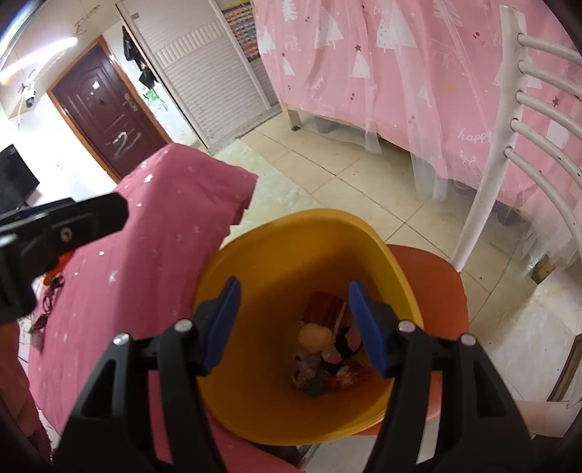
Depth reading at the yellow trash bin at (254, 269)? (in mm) 283 millimetres
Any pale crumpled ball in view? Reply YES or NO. YES
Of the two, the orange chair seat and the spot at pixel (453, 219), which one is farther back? The spot at pixel (453, 219)
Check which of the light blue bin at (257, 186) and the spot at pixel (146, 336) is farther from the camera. I can't find the light blue bin in this picture.
